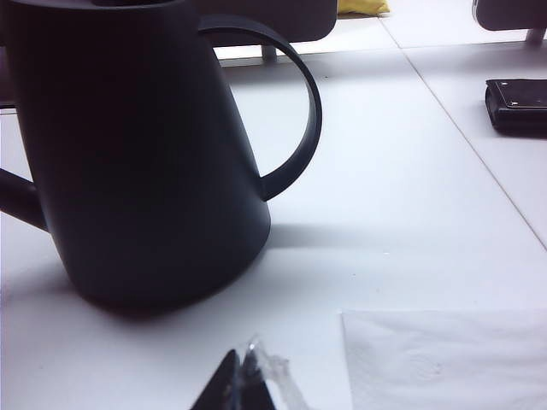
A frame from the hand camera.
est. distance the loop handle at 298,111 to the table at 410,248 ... 0.242 metres
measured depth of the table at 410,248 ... 0.277 metres
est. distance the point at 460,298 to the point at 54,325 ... 0.253 metres
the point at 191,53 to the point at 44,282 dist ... 0.194 metres
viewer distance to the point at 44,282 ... 0.273 metres
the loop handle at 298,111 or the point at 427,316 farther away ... the loop handle at 298,111
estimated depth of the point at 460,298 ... 0.240 metres
